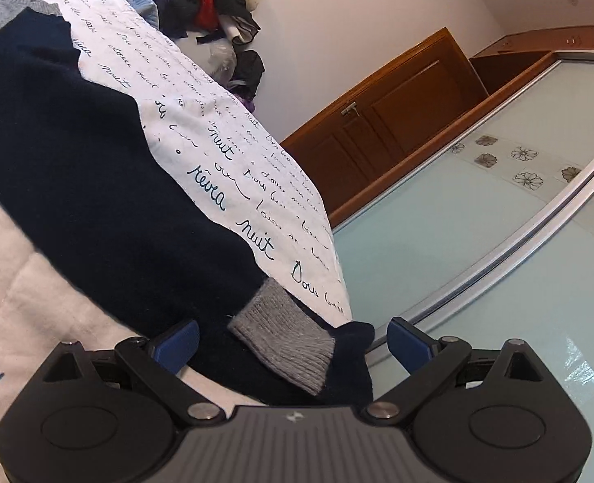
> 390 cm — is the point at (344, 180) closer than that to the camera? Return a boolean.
True
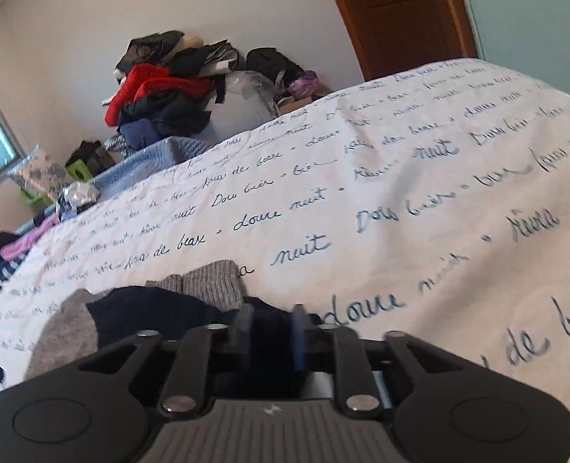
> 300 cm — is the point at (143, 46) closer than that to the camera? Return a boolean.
True
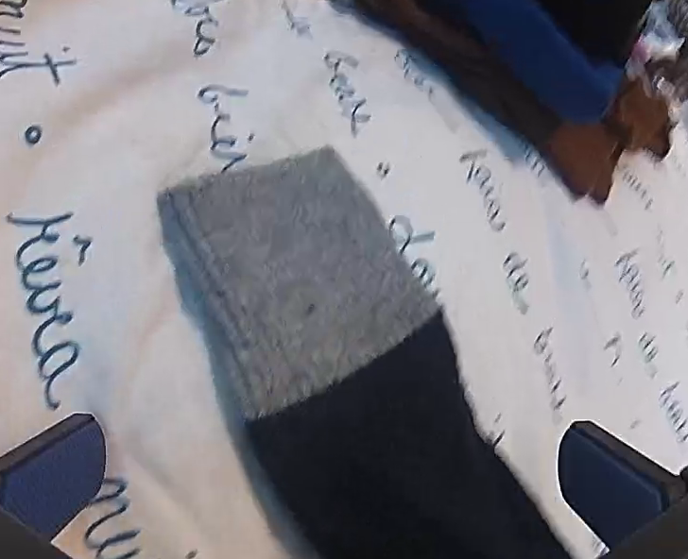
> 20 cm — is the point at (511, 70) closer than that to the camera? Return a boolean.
False
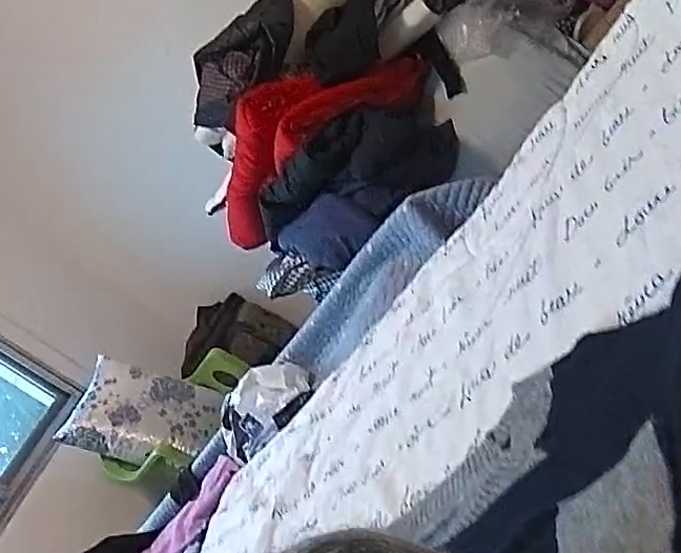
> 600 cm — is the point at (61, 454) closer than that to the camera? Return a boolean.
True
